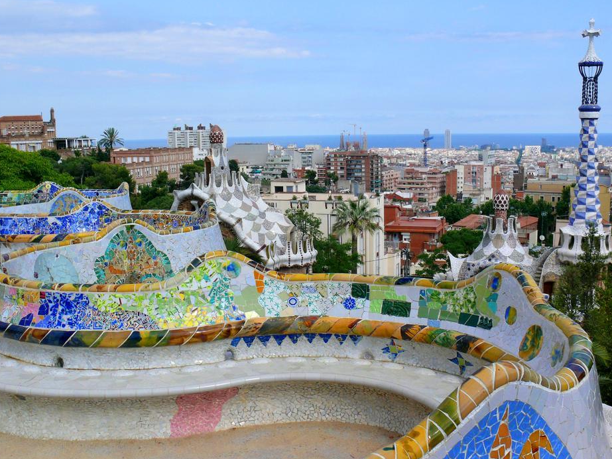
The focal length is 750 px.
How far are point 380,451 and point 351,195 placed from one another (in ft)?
113

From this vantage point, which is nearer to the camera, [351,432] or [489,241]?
[351,432]

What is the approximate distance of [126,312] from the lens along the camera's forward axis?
299 inches

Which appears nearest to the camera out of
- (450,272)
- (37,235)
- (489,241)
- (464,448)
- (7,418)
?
(464,448)

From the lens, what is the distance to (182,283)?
7.84 meters

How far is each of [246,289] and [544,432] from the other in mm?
4044

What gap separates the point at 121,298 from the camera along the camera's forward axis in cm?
760

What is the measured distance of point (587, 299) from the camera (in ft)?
50.9

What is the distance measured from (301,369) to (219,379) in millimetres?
856

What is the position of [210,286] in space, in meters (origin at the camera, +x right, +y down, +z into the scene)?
(-1.02, 0.61, 8.00)

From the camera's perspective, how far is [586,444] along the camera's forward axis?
17.2ft

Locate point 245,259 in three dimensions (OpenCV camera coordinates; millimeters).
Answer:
(-670, 335, 8321)

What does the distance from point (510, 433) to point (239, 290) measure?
13.3 feet

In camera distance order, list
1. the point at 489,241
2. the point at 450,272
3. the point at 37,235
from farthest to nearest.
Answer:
the point at 450,272 > the point at 489,241 > the point at 37,235

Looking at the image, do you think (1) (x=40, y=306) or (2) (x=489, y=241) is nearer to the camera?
(1) (x=40, y=306)

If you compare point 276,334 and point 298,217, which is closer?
point 276,334

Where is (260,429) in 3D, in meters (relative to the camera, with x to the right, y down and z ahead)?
(-0.43, 1.92, 7.19)

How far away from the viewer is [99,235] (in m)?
10.2

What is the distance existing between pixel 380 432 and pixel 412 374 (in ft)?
2.27

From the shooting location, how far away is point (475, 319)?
784 cm

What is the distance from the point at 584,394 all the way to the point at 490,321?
2.45 m

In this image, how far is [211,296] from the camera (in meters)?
7.98

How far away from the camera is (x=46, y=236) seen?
10.9 metres
